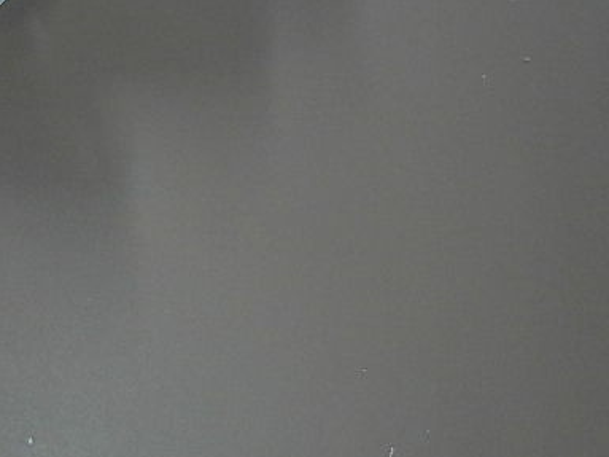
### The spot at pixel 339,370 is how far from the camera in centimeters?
It's roughly 37.8 cm from the lens.

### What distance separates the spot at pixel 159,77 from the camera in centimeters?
Around 37.5 cm.

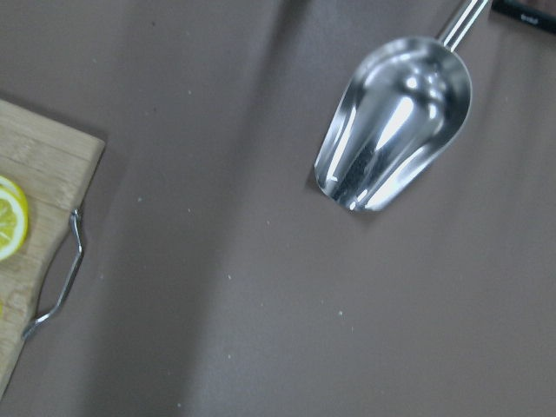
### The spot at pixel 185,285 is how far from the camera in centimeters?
It's roughly 35.0 cm from the lens.

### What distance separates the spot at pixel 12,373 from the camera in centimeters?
Around 34.2 cm.

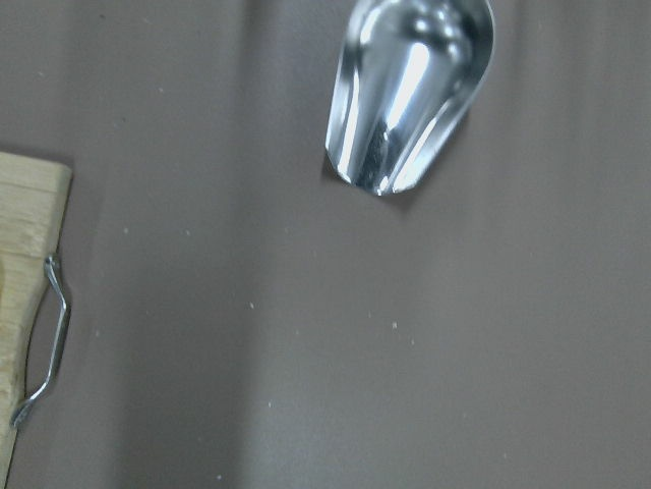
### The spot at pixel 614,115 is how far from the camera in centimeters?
It's roughly 35.4 cm from the lens.

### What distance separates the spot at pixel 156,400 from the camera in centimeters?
Around 33.0 cm.

